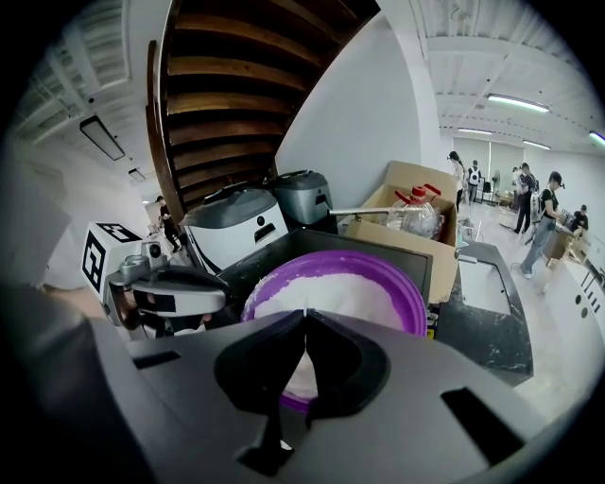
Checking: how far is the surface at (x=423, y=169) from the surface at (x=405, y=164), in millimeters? 150mm
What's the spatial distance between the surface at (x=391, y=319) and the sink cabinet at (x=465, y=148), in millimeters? no sink cabinet visible
